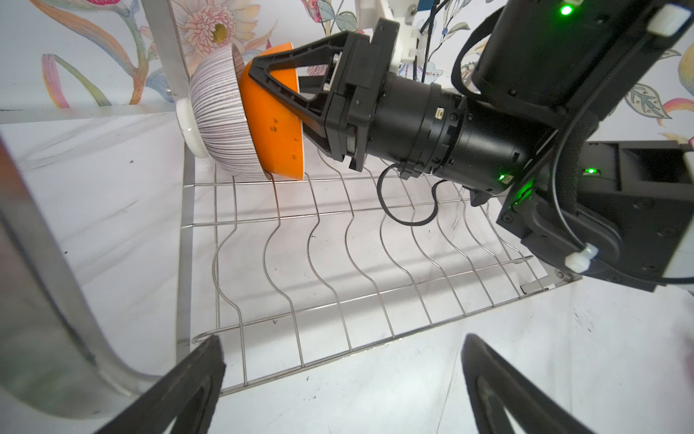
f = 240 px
The point at (321, 52) has a depth from the camera of 17 cm.
The real-world distance between the point at (291, 18) and the point at (94, 199) is approximately 32 cm.
Comparing the point at (291, 18) and the point at (552, 87), the smaller distance from the camera belongs to the point at (552, 87).
Comparing the point at (208, 67) with the point at (94, 199), the object at greater depth is the point at (94, 199).
The point at (102, 226) lies at roughly 22 cm from the camera.
